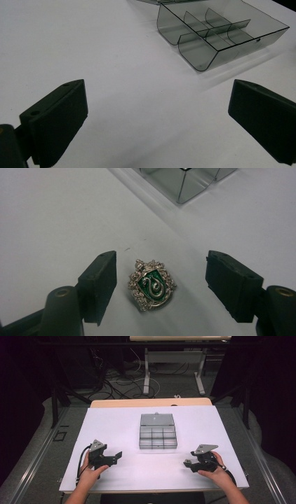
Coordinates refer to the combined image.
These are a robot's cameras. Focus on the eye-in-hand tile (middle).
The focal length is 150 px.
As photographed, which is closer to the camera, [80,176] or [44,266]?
[44,266]

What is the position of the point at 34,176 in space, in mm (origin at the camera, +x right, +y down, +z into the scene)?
(-138, -92, 183)

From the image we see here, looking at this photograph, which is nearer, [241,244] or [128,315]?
[128,315]

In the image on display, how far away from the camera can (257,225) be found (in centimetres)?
15.5

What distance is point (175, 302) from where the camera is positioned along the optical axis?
12.0 cm

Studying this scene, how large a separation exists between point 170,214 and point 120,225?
5.4 cm

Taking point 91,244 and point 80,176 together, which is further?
point 80,176

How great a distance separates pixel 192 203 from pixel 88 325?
0.503ft

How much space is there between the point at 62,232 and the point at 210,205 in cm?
15.7

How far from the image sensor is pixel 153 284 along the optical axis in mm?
117

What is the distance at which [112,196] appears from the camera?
171 mm

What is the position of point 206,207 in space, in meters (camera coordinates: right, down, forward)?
(0.064, -0.050, 0.165)

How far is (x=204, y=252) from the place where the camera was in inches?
5.52

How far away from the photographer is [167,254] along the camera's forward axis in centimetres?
13.9

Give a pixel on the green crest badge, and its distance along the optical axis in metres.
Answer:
(152, 284), 0.117 metres

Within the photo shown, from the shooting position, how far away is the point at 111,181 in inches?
7.21

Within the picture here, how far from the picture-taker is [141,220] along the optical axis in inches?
6.16

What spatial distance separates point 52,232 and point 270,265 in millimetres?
207
